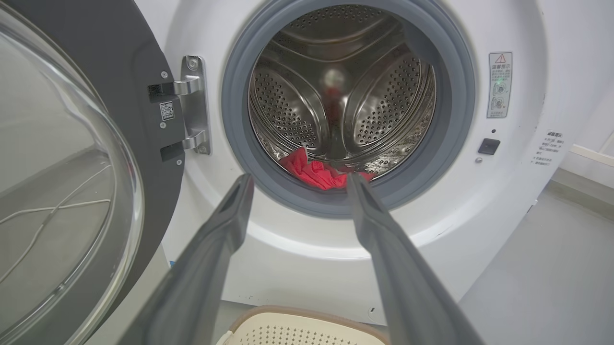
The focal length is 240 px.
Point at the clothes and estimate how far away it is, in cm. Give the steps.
Location: (313, 172)
Endpoints: (306, 183), (320, 161)
Apparent size = sqrt((320 - 306)**2 + (183 - 161)**2) = 26 px
True size ~ 5.1 cm
Depth = focal length * true size / apparent size = 240 * 5.1 / 26 = 47.1 cm
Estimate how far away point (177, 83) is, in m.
0.29
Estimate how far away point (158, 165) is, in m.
0.29
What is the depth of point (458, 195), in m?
0.36
